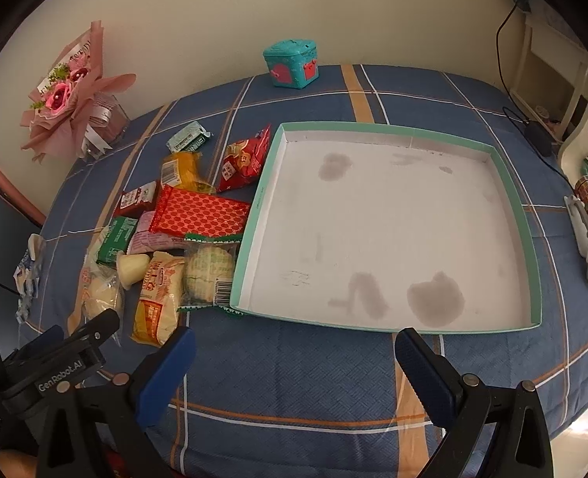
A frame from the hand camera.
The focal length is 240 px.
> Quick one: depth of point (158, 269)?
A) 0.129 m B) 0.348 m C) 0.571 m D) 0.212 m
D
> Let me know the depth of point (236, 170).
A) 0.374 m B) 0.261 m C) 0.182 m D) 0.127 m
B
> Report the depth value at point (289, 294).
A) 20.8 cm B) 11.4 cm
A
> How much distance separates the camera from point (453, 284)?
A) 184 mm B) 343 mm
A
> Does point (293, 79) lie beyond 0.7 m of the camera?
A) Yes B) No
B
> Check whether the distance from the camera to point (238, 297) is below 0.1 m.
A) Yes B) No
B
